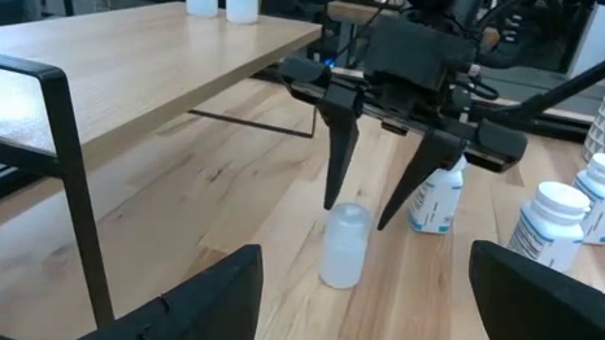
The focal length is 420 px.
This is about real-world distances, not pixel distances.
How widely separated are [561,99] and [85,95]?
69.0cm

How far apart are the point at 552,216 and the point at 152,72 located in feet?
1.021

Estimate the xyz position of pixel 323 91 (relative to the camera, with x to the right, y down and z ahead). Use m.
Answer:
(0.017, -0.059, 0.319)

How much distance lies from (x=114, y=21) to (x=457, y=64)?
0.323 meters

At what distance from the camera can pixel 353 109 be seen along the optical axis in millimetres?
309

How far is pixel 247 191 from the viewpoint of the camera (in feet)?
1.464

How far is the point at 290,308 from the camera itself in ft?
1.003

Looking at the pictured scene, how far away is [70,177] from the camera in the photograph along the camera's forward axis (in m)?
0.176

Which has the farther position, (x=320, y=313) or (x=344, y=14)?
(x=344, y=14)

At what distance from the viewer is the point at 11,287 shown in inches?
11.94

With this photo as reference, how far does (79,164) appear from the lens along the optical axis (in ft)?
0.580

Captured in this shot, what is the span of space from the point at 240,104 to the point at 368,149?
229 millimetres

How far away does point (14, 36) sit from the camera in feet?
1.064

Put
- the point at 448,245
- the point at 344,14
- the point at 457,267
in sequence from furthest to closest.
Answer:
the point at 344,14, the point at 448,245, the point at 457,267

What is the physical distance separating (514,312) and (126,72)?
265 mm

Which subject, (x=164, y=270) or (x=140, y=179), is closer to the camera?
(x=164, y=270)

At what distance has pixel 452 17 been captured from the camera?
0.304 metres

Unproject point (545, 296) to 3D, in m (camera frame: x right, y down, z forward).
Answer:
(0.043, 0.023, 0.071)

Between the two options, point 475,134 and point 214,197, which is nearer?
point 475,134

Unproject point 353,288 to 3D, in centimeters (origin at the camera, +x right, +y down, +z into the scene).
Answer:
(4.1, 9.5, 32.9)

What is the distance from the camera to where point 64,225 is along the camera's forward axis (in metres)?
0.372

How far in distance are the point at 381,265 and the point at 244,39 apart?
0.791 feet

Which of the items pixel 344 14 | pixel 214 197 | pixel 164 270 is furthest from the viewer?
pixel 344 14
